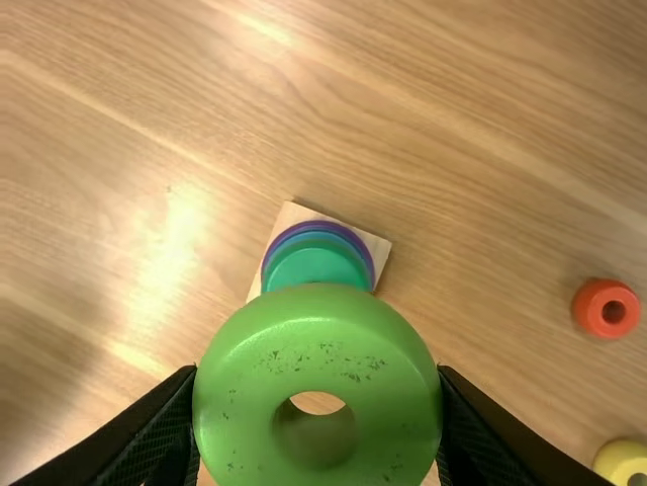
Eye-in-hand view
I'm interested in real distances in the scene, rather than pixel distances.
[INFO] point (164, 233) distance from point (58, 308): 0.106 meters
[INFO] closest between point (164, 233) and point (334, 353): point (334, 353)
[INFO] camera depth of point (495, 213): 0.295 meters
